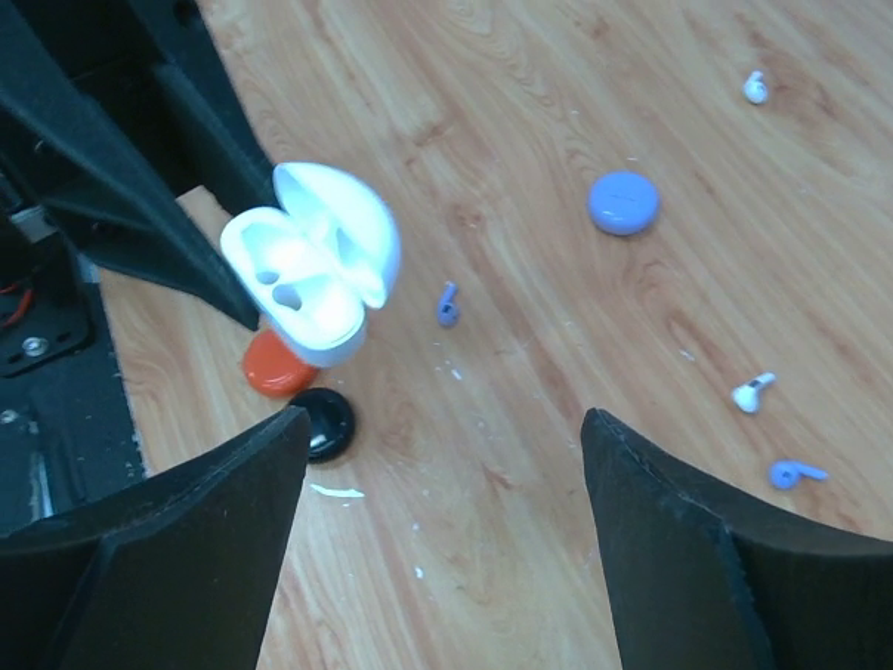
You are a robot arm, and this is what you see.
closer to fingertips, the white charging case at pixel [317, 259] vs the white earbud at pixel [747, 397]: the white charging case
